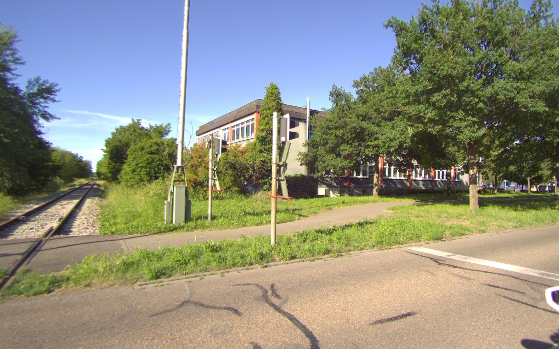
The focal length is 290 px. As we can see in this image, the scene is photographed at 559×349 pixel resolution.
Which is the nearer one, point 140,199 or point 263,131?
point 140,199

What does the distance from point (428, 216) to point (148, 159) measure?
18.0 m

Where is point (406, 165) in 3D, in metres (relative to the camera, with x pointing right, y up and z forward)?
(11.79, 1.04, 27.12)

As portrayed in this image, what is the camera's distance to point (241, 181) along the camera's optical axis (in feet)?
66.2

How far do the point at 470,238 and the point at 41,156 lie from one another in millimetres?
43413

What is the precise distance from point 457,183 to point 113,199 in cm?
5116

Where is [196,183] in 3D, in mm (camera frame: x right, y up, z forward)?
(-5649, -458, 18898)

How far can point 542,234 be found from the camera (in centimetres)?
902

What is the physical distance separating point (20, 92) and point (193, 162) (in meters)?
23.2

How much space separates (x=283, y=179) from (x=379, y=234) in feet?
10.8

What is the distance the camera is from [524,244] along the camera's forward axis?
727cm

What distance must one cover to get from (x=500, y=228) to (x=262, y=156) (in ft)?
40.6

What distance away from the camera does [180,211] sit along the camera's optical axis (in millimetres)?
9054

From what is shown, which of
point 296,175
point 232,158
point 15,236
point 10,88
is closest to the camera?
point 15,236

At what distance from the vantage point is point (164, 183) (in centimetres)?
1995

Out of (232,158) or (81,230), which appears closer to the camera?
(81,230)

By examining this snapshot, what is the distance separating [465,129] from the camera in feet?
39.7

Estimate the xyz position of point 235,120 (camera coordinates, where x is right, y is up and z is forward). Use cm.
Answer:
(-482, 573, 3029)

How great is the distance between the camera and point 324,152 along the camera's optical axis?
23.4 metres

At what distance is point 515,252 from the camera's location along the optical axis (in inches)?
250

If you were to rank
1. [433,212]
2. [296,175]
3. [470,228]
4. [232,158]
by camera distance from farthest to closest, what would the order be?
[296,175] → [232,158] → [433,212] → [470,228]

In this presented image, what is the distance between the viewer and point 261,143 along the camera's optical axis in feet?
63.3

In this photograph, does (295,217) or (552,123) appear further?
(552,123)
